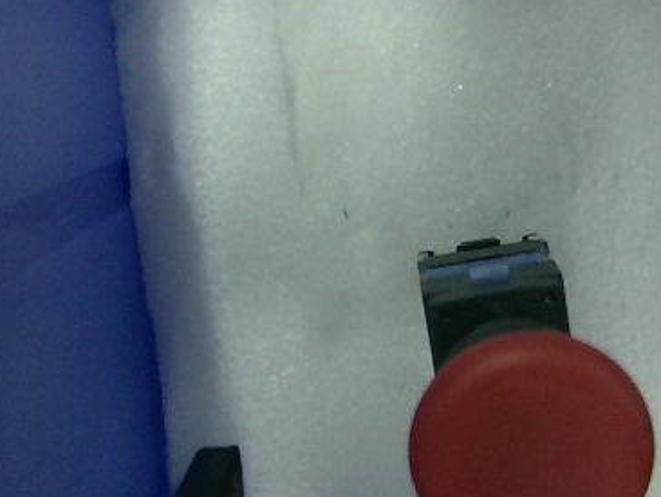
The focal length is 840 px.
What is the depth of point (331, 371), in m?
0.206
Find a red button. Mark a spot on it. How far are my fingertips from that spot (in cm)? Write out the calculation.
Where the fingertips would meet: pixel (476, 472), depth ≈ 16.0 cm
Red button: pixel (533, 443), depth ≈ 12.7 cm
Ahead = object depth - fingertip depth = 12.7 - 16.0 = -3.3 cm
Right of the fingertips ≈ 0.6 cm
Down from the fingertips ≈ -1.6 cm
Distance = √(ahead² + right² + down²) = √((-3.3)² + 0.6² + (-1.6)²) = 3.7 cm
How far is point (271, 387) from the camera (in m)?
0.206
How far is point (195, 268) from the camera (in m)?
0.201
